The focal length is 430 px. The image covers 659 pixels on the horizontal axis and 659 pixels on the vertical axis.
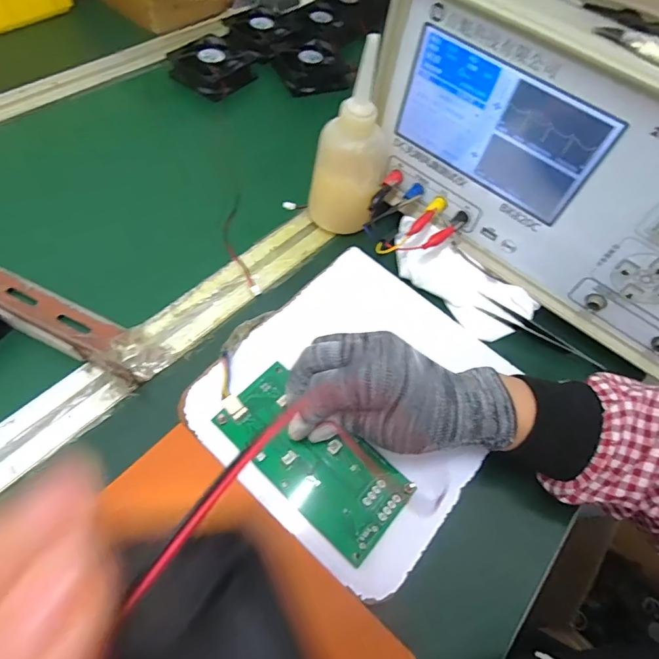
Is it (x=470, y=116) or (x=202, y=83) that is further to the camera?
(x=202, y=83)

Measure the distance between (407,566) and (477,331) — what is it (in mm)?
201

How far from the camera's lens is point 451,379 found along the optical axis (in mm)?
281

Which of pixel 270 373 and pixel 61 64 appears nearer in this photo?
pixel 270 373

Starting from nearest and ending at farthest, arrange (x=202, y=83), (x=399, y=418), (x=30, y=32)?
(x=399, y=418)
(x=202, y=83)
(x=30, y=32)

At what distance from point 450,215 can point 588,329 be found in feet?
0.518

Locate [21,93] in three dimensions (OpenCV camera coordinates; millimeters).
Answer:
(-341, -261, 476)

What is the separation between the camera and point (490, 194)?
36.5cm

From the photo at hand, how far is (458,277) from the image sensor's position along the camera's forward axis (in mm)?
394

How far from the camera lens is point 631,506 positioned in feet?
0.918

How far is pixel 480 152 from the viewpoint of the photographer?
350 mm

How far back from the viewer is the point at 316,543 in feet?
0.892

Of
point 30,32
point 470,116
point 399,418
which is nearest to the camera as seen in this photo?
point 399,418

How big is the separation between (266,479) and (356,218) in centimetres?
24.2

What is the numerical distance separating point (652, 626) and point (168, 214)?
104.3cm

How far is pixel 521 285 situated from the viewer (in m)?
0.393

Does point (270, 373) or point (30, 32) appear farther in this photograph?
point (30, 32)

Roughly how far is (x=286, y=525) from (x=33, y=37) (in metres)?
0.726

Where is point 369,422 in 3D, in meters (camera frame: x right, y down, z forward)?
(0.025, 0.058, 0.271)

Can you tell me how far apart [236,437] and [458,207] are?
27.7cm

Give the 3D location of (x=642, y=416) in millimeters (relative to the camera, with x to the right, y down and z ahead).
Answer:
(211, 59, 289)

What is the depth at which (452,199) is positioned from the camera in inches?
15.42

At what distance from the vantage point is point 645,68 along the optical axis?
0.255 m
